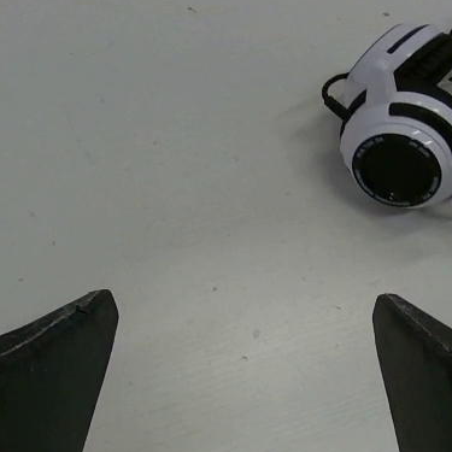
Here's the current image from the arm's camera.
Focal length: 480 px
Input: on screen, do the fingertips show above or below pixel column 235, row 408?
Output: Above.
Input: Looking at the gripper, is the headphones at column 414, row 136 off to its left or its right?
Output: Right.
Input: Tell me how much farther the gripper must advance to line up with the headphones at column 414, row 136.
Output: 0.184 meters.
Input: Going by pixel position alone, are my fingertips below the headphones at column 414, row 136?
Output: Yes.
